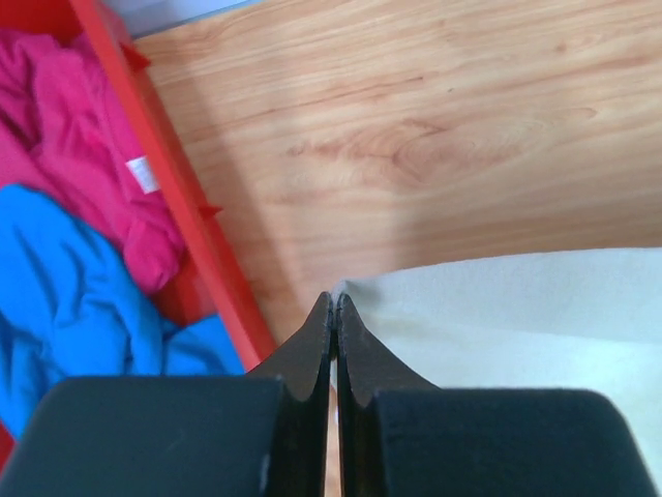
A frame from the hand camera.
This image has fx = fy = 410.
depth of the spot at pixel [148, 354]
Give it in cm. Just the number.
32
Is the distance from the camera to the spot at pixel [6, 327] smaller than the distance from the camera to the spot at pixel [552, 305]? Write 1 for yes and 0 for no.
0
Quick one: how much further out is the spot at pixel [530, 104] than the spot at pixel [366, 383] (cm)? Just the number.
23
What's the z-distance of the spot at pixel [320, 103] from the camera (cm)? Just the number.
33
